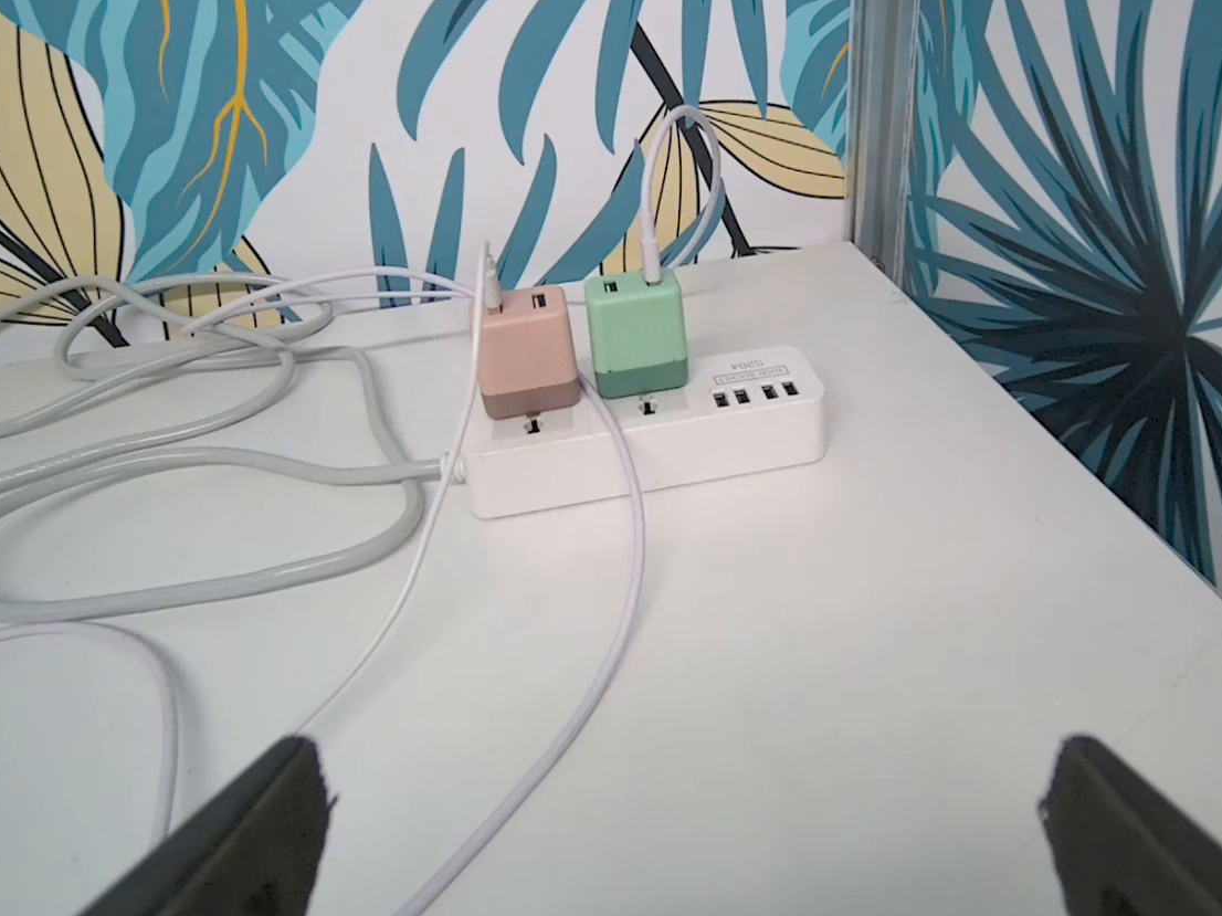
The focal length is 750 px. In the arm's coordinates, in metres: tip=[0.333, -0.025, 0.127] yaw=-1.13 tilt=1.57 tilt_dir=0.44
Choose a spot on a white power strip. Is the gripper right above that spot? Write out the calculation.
White power strip: pixel (646, 456)
Where the gripper would land: below the image
Gap right in the image ≈ -0.025 m
Gap up in the image ≈ 0.211 m
Image right, in the arm's axes = (cos(yaw), sin(yaw)) = (cos(-1.13), sin(-1.13)) = (0.427, -0.904)
Image up, in the arm's axes = (-sin(yaw), cos(yaw)) = (0.904, 0.427)
Move = gap right × image right + gap up × image up = -0.025 × (0.427, -0.904) + 0.211 × (0.904, 0.427) = (0.180, 0.113) m
New position = tip + move = (0.333, -0.025) + (0.180, 0.113) = (0.513, 0.088) m
Length of the move = √(0.180² + 0.113²) = 0.213 m
Lined up (within 0.02 m)? 0.213 ≥ 0.02, so no
